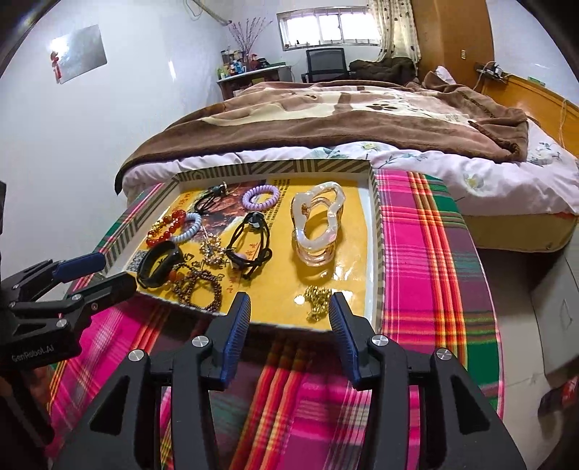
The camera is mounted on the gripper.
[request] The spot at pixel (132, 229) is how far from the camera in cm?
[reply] 27.3 centimeters.
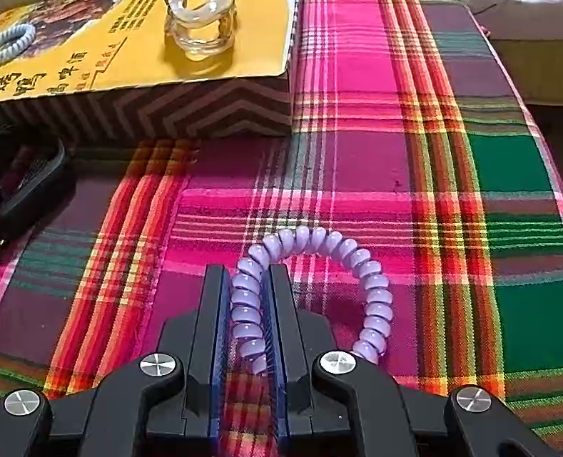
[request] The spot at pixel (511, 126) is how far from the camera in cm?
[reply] 19.4 centimeters.
